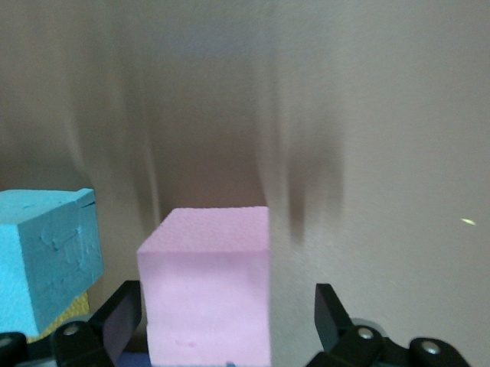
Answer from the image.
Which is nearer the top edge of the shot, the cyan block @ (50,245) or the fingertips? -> the cyan block @ (50,245)
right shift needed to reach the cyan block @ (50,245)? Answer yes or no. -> no
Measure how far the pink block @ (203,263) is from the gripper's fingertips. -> around 54mm
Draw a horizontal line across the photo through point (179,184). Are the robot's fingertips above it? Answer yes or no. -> no
